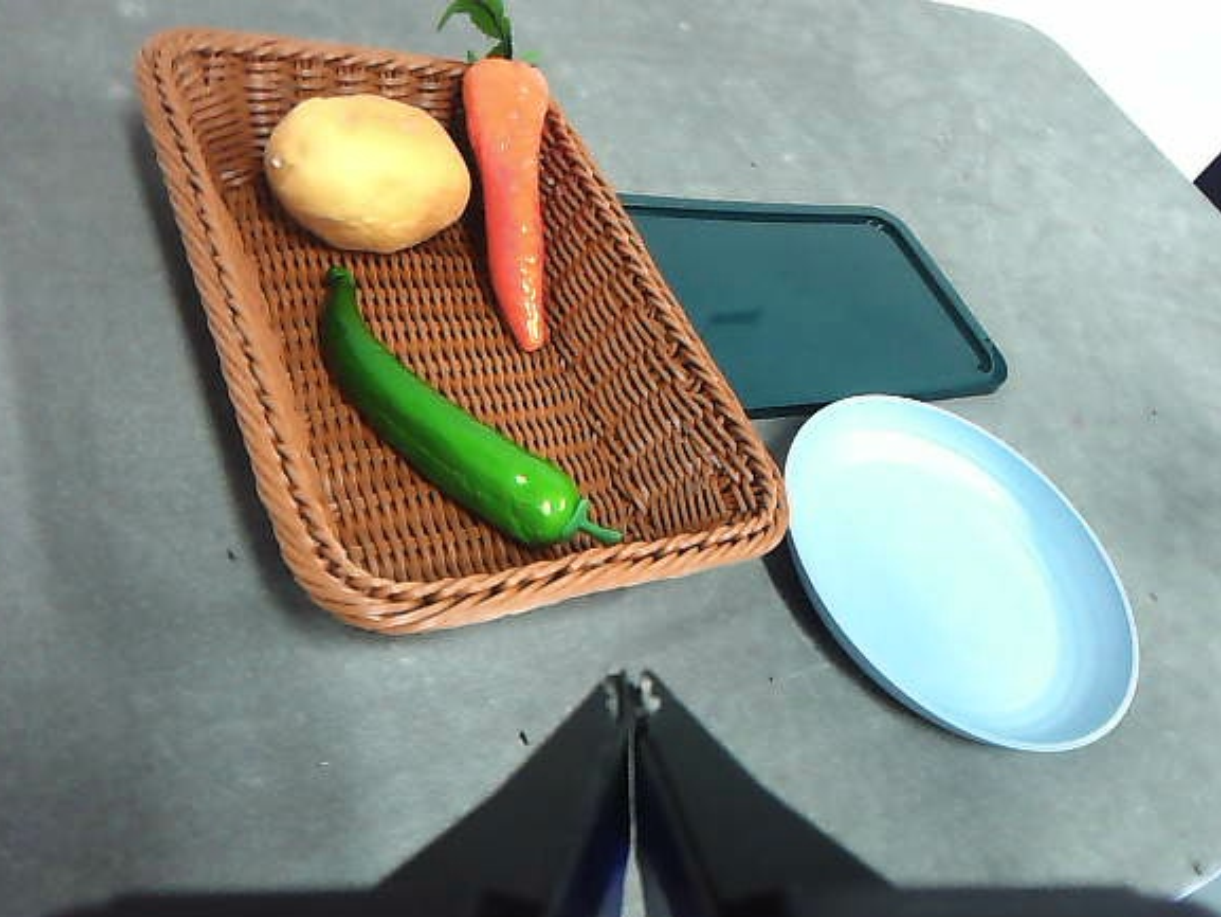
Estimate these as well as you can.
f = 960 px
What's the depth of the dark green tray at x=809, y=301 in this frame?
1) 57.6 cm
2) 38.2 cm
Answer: 1
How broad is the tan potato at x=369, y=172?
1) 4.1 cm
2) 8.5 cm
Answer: 2
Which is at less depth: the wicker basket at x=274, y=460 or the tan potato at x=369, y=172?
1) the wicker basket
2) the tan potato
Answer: 1
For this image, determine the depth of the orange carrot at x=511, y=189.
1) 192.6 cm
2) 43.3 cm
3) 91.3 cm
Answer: 2
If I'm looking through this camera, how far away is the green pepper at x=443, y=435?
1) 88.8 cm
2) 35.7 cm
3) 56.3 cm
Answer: 2
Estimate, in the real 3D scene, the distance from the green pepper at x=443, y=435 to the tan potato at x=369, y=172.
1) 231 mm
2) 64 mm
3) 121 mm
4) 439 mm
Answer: 3
